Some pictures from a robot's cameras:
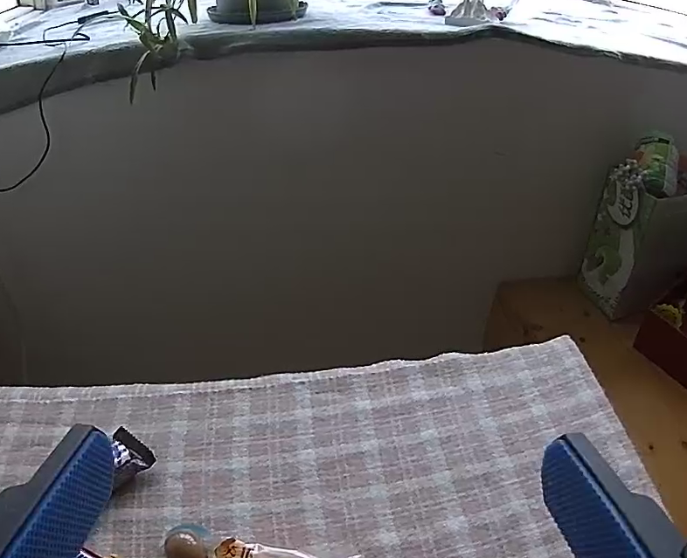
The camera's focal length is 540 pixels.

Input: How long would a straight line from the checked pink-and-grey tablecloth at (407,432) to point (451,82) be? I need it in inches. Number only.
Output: 19.9
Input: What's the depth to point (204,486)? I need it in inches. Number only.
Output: 13.7
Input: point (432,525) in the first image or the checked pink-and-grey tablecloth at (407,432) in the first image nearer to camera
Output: point (432,525) in the first image
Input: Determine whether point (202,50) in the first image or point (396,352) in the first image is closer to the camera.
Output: point (202,50) in the first image
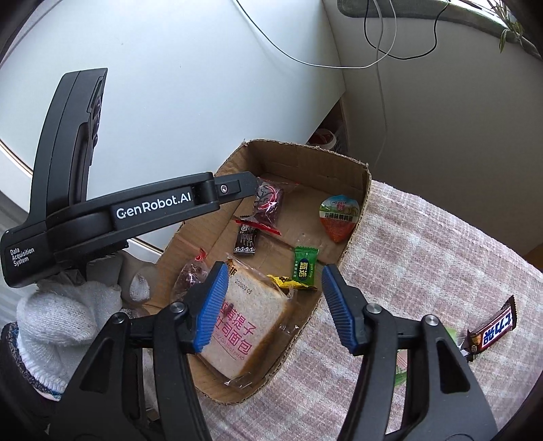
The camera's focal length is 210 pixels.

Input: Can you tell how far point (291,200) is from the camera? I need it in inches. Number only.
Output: 10.2
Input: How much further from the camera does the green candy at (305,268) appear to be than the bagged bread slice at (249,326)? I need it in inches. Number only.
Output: 1.9
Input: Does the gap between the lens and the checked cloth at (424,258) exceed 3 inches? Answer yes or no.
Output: Yes.
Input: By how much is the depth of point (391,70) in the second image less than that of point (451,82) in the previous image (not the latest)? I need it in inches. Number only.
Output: 13.5
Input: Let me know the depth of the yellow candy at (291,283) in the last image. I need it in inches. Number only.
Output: 7.6
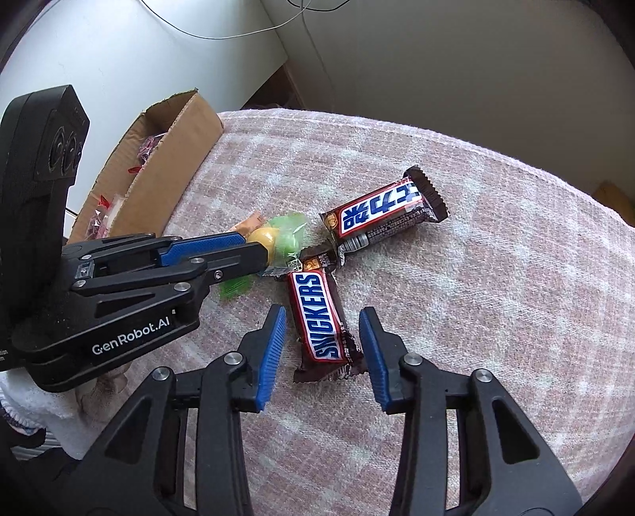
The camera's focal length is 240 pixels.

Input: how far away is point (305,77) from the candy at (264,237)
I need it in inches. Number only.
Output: 25.0
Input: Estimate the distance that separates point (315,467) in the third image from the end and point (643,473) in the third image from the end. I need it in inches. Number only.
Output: 9.9
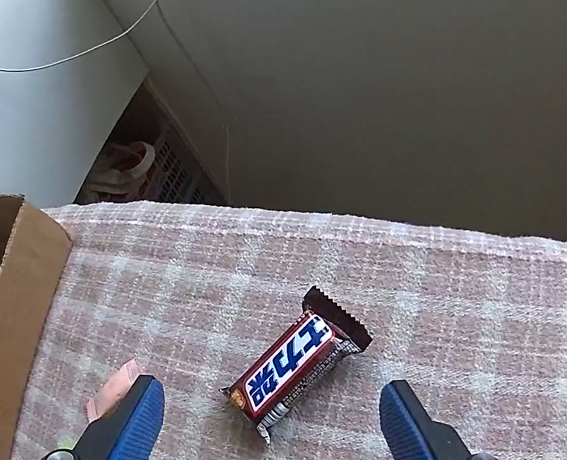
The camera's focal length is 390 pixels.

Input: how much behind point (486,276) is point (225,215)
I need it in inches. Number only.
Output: 2.9
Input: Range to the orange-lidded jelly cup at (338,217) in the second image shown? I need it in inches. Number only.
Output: 8.1
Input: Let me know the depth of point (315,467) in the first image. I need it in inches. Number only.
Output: 14.4
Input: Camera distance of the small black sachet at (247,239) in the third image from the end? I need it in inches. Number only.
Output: 9.8
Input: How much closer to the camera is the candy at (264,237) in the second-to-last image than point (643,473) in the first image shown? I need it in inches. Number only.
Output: 7.6
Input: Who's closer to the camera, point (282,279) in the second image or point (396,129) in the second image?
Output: point (282,279) in the second image
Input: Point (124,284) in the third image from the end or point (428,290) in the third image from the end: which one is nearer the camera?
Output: point (124,284) in the third image from the end
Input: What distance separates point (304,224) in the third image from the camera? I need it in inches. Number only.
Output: 6.7
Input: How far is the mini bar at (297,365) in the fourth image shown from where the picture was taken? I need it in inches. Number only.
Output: 6.9
